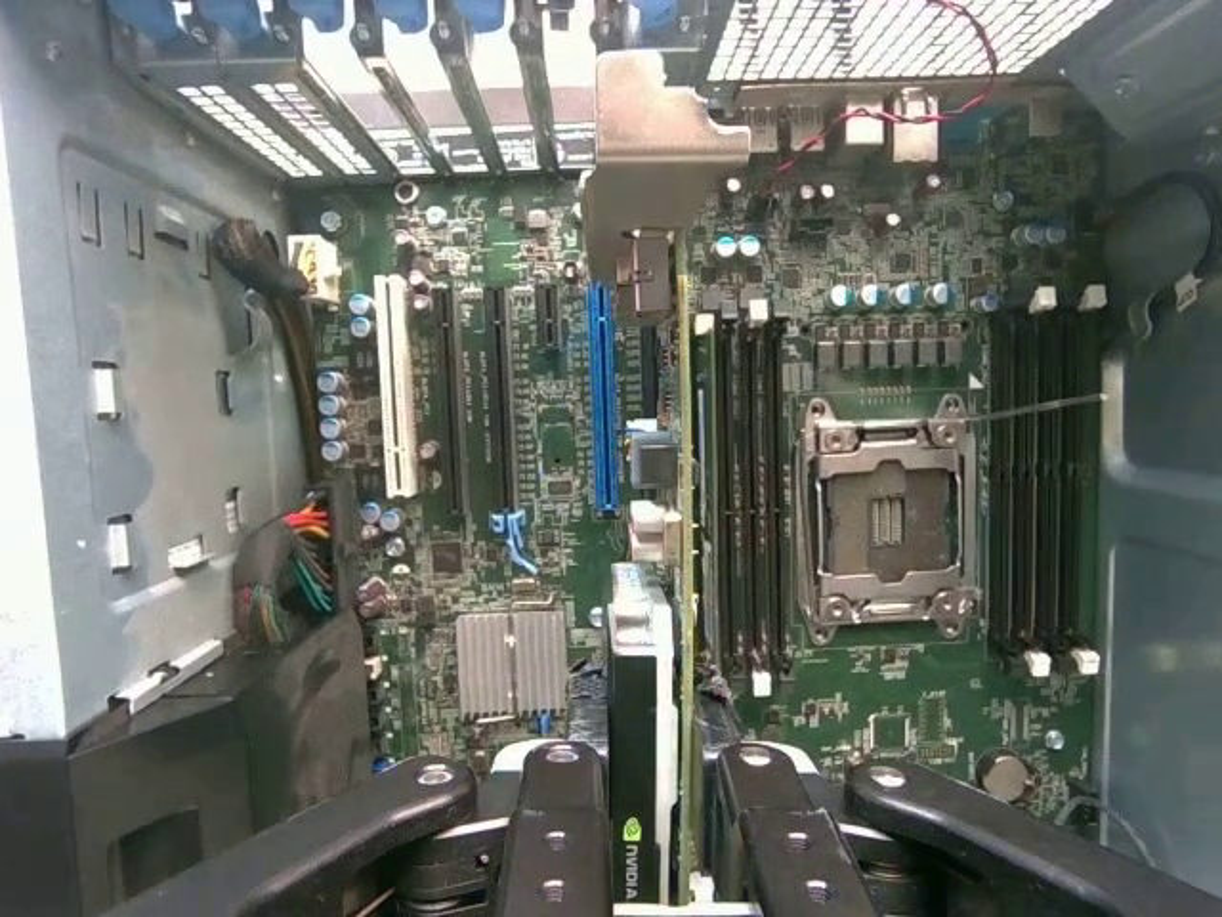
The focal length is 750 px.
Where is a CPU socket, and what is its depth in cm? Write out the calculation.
Location: (884, 497)
Edge pixels: (882, 421), (887, 621)
Apparent size = sqrt((887 - 882)^2 + (621 - 421)^2) = 200 px
True size: about 8.3 cm
Distance = focal length * true size / apparent size = 750 * 8.3 / 200 = 31.1 cm
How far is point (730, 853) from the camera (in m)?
0.092
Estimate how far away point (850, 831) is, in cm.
9.4
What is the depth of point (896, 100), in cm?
27.0
